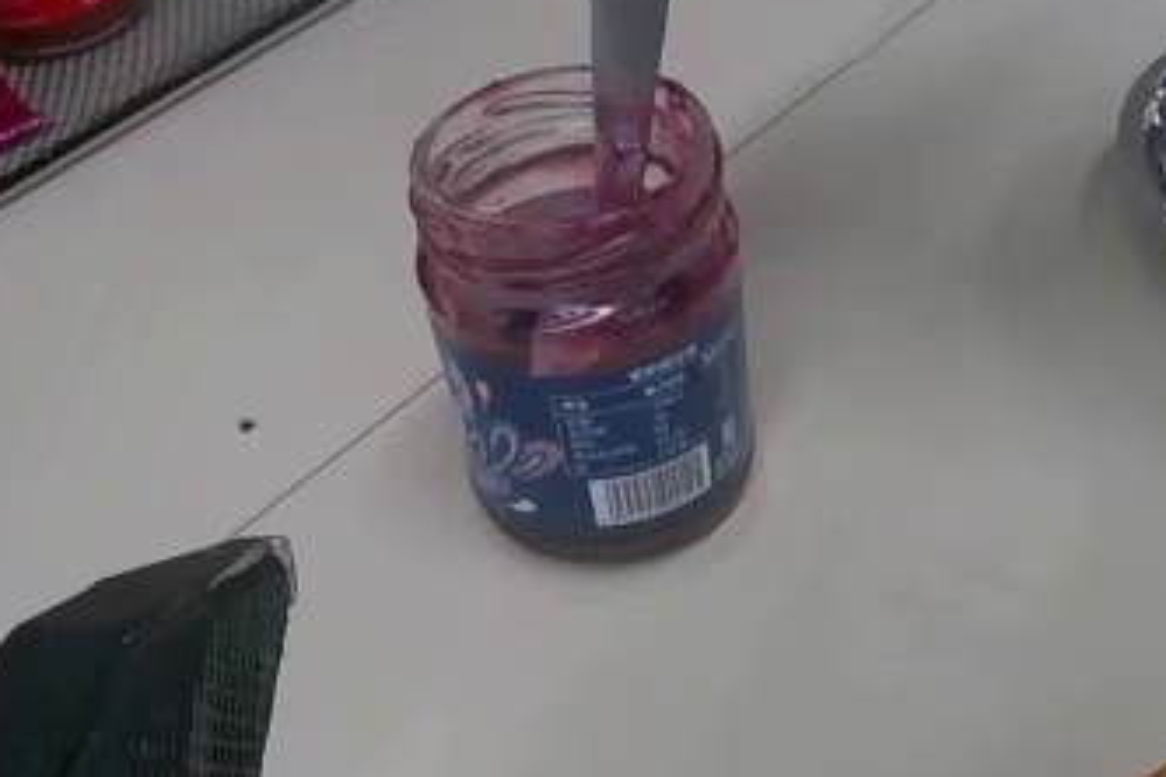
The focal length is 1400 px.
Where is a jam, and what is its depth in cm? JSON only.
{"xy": [586, 278], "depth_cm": 22.4}
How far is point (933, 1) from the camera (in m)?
0.419
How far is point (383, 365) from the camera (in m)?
0.323
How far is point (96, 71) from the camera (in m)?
0.440
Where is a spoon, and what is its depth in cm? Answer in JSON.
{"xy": [628, 50], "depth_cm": 23.4}
